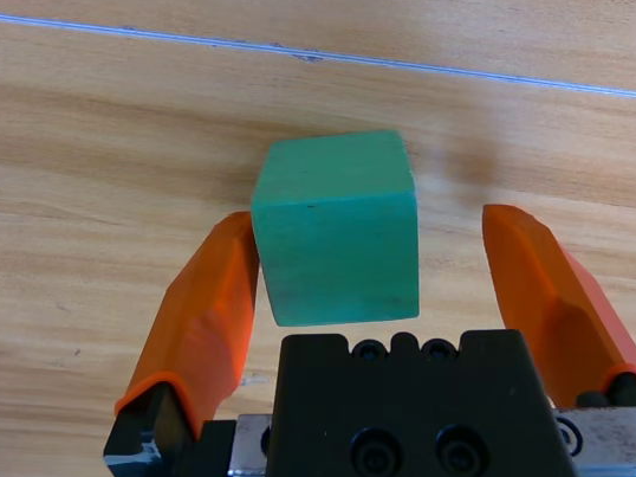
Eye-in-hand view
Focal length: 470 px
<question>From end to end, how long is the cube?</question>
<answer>0.055 m</answer>
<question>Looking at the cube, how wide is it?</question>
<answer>0.039 m</answer>
